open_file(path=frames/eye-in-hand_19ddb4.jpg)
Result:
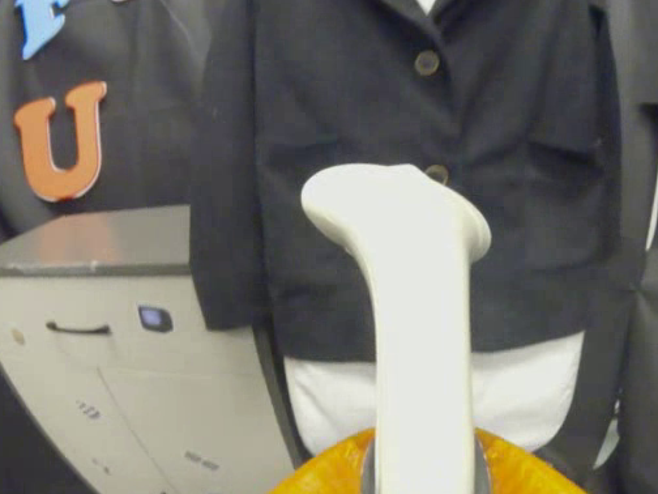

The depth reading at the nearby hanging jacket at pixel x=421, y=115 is 369 millimetres.
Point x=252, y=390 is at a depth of 491 millimetres.
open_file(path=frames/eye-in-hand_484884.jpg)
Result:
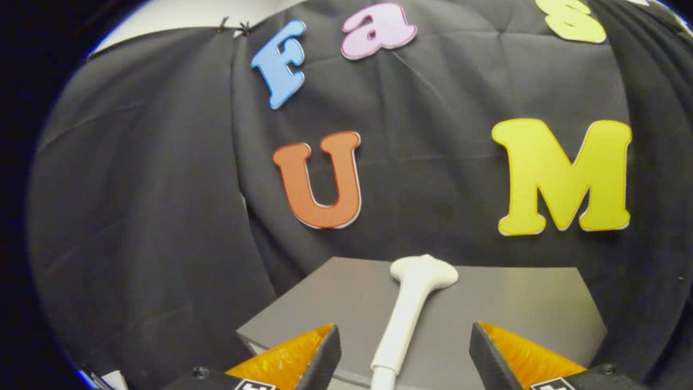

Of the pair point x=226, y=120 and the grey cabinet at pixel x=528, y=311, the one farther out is point x=226, y=120.
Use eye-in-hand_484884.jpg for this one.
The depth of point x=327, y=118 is 690 millimetres.
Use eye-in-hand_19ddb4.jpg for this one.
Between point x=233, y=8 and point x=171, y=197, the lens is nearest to point x=233, y=8.
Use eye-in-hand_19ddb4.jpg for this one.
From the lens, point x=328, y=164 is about 382 millimetres away.
